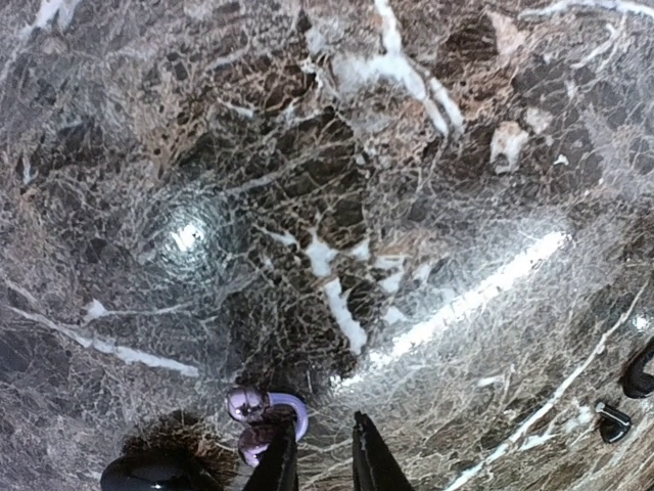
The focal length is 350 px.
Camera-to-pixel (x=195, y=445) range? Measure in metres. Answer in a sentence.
The distance between the lens and pixel (x=195, y=445) is 0.117 metres.
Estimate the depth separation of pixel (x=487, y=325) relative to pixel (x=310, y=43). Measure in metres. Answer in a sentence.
The difference in camera distance, pixel (x=487, y=325) minus pixel (x=310, y=43), is 0.021 metres.
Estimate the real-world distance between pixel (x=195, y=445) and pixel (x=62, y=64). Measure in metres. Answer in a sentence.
The 3D distance between pixel (x=195, y=445) and pixel (x=62, y=64) comes to 0.146 metres.
